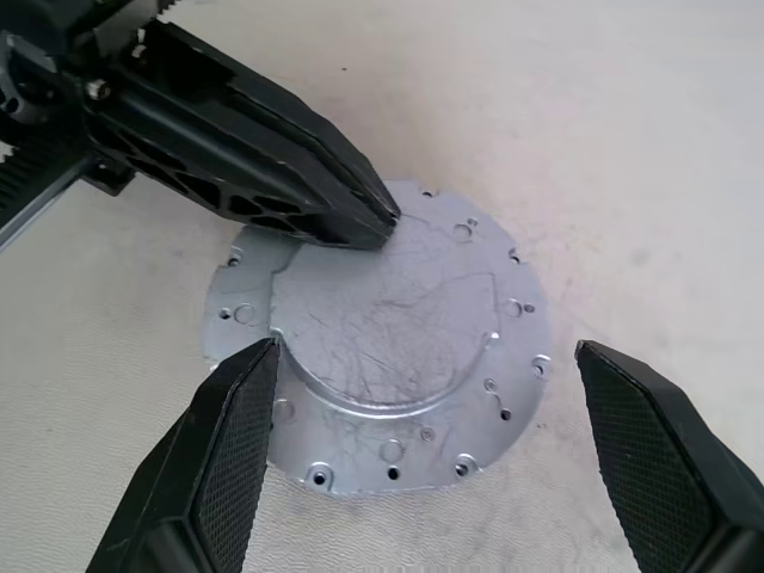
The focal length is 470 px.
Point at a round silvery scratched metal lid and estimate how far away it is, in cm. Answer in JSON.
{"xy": [418, 340], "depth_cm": 11.6}
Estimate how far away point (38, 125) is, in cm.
11.1
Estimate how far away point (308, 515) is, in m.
0.133
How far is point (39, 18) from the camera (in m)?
0.086
